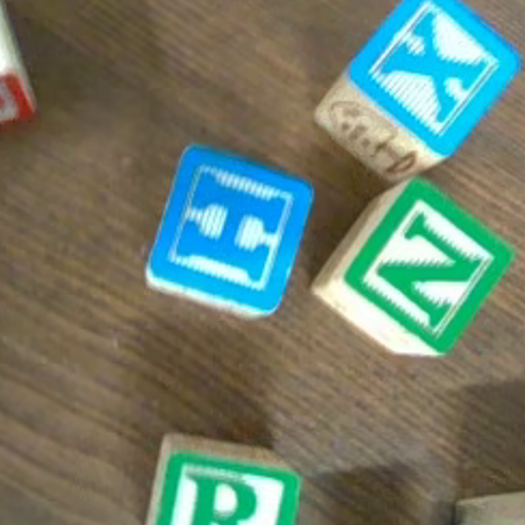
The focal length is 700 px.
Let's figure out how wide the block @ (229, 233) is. 2.9 centimeters
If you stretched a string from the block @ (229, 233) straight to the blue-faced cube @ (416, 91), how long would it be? 5.4 centimeters
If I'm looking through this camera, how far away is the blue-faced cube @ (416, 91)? 15.7 centimeters
